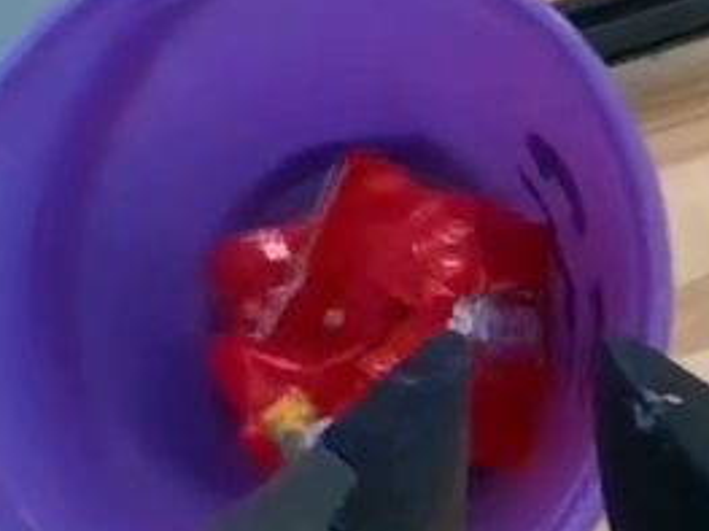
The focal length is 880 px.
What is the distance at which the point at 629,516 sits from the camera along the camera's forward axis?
9.0 centimetres

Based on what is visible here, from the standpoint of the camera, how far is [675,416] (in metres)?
0.08

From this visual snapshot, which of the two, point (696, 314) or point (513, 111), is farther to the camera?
point (696, 314)

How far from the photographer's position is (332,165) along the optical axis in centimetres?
23.7

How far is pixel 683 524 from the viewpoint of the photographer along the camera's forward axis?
0.247ft

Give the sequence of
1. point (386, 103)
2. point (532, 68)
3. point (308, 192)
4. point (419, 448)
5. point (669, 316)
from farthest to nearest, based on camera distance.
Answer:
1. point (308, 192)
2. point (386, 103)
3. point (532, 68)
4. point (669, 316)
5. point (419, 448)

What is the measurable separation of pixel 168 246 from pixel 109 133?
0.121ft

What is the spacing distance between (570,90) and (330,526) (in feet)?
0.41

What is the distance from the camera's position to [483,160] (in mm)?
211

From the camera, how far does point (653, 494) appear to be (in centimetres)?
8.2

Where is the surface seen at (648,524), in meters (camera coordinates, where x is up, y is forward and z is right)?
(-0.025, 0.084, 0.029)

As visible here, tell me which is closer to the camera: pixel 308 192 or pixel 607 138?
pixel 607 138

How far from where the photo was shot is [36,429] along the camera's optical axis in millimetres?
195

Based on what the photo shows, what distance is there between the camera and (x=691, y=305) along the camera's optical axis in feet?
0.84

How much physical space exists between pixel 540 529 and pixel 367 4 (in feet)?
0.36

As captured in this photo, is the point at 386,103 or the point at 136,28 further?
the point at 386,103

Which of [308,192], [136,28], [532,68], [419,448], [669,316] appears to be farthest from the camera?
[308,192]

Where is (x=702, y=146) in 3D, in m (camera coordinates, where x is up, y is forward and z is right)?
(0.038, 0.265, 0.110)

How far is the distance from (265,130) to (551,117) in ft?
0.27

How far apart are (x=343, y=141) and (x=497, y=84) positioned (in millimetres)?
56

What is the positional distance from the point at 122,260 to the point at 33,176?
0.04 meters

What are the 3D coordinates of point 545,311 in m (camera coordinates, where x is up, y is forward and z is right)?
(-0.011, 0.199, 0.045)

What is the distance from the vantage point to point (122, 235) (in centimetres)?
22.7
